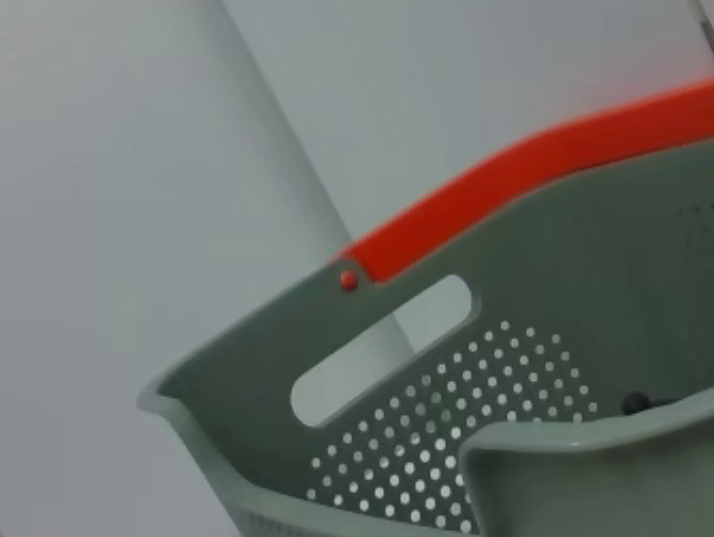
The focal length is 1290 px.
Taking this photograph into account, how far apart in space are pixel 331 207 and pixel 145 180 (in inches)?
5.23

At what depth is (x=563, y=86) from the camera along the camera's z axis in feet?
2.10

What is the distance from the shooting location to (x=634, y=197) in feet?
2.01

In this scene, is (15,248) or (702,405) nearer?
(702,405)

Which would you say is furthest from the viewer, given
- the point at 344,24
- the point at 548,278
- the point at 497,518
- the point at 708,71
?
the point at 344,24

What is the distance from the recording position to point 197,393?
56.7cm

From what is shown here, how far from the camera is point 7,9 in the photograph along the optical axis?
0.81 meters

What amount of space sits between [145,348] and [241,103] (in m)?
0.18

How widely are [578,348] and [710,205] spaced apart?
0.11 m

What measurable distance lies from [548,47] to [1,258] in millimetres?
384

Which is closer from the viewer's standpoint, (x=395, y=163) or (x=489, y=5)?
(x=489, y=5)

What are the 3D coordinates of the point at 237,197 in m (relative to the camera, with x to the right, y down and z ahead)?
(-0.081, -0.049, 0.878)

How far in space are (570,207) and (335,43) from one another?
0.21m

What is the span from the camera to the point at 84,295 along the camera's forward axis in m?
0.84

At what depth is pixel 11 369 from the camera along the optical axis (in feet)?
2.71

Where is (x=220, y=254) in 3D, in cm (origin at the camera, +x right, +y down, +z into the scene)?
(-9.3, -0.9, 87.5)

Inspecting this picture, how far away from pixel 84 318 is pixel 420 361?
29.7 cm

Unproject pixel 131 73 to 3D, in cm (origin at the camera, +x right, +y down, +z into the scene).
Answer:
(-14.8, -12.8, 84.5)

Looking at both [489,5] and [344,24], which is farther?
[344,24]

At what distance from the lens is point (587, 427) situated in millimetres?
277

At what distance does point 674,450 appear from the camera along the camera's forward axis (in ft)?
0.87

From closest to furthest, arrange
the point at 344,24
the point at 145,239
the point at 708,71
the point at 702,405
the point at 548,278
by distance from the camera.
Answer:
the point at 702,405 → the point at 708,71 → the point at 548,278 → the point at 344,24 → the point at 145,239

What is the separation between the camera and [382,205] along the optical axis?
82.6cm
